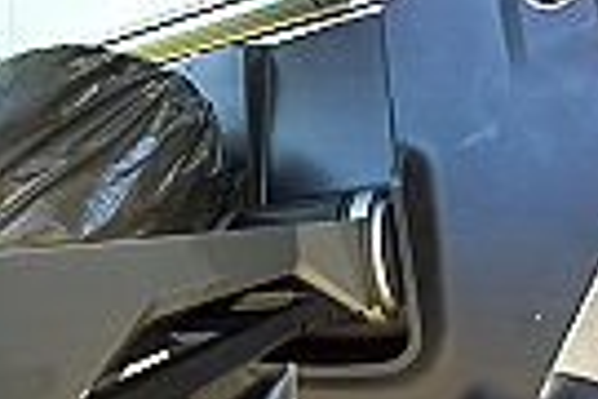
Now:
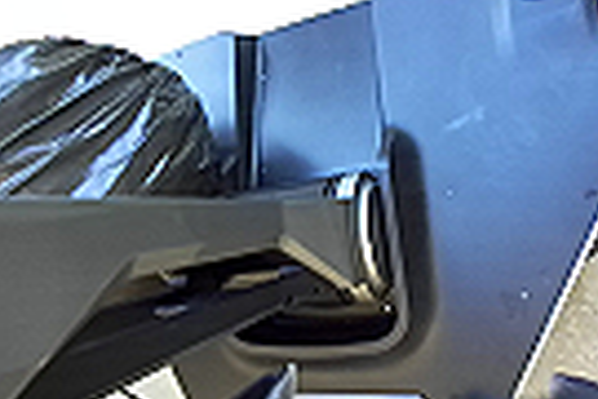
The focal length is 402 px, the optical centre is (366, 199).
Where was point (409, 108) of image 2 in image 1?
[421, 125]
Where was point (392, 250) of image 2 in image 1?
[405, 271]
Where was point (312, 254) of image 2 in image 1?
[327, 281]
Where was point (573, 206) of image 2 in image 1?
[588, 226]
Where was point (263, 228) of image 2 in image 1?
[279, 256]
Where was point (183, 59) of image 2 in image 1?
[194, 72]
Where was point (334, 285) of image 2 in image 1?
[347, 308]
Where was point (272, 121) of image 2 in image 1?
[282, 135]
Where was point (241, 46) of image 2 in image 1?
[250, 59]
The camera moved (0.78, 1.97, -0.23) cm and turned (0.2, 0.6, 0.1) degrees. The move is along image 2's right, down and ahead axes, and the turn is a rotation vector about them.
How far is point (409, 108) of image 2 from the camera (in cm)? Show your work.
Same point in image 1: (421, 125)
Lens distortion: small
With the camera's turn undone = (421, 125) rotated by (-0.2, -0.6, -0.1) degrees = (417, 126)
Parallax in y = 126 - 108 = 18 px
Pixels from centre = 126 - 199 = -73 px
Depth = (focal length · move down - pixels from centre · move ahead) / parallax = (402 · 1.97 - (-73) · (-0.23)) / 18 = (791.94 - 16.79) / 18 = 775.15 / 18 = 43.1 cm
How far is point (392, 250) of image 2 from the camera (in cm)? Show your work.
Same point in image 1: (405, 271)
Lens distortion: small
With the camera's turn undone = (405, 271) rotated by (-0.2, -0.6, -0.1) degrees = (401, 272)
Parallax in y = 272 - 250 = 22 px
Pixels from centre = 272 - 199 = 73 px
Depth = (focal length · move down - pixels from centre · move ahead) / parallax = (402 · 1.97 - 73 · (-0.23)) / 22 = (791.94 - (-16.79)) / 22 = 808.73 / 22 = 36.8 cm
